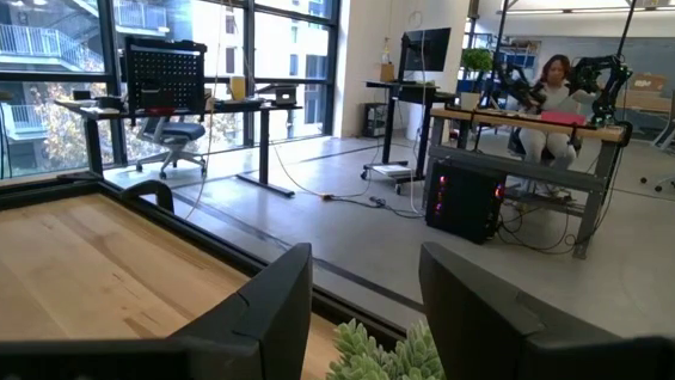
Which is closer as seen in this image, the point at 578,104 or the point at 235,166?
the point at 578,104

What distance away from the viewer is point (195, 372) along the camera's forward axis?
0.114 feet

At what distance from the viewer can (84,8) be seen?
119.28 inches

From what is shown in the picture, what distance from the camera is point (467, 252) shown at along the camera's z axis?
2.625 m

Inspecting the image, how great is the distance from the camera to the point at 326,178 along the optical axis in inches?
153.15

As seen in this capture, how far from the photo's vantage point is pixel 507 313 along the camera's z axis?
0.066 meters

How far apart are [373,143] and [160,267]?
5.290 meters

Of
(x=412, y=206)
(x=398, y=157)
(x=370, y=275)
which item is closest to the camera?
(x=370, y=275)

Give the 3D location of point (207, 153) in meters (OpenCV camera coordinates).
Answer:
(-1.224, -0.342, 3.626)

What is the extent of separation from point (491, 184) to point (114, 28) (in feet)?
10.690

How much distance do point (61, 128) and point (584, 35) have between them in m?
5.151

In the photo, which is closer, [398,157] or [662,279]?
[662,279]

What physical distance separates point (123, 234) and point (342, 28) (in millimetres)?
5225

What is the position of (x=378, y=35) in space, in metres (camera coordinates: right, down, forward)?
(0.584, -2.233, 5.608)

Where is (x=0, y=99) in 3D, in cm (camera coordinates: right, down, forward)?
(-74.5, -19.9, 83.9)

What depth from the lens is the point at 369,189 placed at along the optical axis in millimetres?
3684

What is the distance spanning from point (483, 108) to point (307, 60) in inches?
101.75

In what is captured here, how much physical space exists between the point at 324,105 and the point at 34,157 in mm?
3450

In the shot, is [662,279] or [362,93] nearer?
[662,279]

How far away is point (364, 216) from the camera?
3.040m

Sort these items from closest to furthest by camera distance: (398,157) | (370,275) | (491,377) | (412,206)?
(491,377), (370,275), (412,206), (398,157)

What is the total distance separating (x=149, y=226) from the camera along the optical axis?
1.922 ft

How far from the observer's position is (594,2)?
13.336ft
